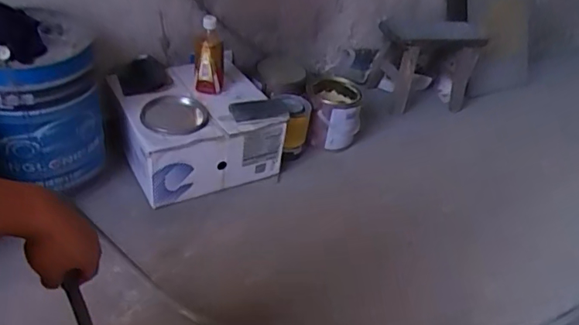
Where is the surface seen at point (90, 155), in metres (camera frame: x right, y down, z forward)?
(-0.434, -0.016, 1.106)

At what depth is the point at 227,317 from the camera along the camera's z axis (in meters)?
0.942

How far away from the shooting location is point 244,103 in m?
1.168

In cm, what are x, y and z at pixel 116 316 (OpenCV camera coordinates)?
(-32.0, 28.6, 93.7)

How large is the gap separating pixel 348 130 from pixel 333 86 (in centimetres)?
13.5

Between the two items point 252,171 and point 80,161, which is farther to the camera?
point 252,171

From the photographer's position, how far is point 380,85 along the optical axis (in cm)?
165.1

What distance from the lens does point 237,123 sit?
1.133m

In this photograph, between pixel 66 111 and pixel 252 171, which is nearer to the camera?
pixel 66 111

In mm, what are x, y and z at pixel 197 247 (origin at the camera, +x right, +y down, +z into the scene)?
(-199, 184, 1099)

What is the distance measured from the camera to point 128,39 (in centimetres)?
129.4

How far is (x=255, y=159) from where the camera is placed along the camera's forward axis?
3.995 ft

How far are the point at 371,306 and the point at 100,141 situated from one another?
68.6 cm

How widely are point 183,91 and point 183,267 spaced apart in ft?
1.381

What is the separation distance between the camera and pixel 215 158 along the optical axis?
1138 mm

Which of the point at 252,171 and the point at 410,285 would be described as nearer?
the point at 410,285

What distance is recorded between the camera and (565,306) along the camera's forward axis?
1101 millimetres

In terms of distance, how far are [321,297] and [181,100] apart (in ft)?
1.769

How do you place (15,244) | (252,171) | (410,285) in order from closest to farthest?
(15,244) < (410,285) < (252,171)

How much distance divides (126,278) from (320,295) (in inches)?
14.99

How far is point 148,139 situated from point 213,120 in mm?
147

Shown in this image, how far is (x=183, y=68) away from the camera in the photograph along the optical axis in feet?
4.113

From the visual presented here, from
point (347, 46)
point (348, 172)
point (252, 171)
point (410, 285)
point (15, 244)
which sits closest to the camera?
point (15, 244)
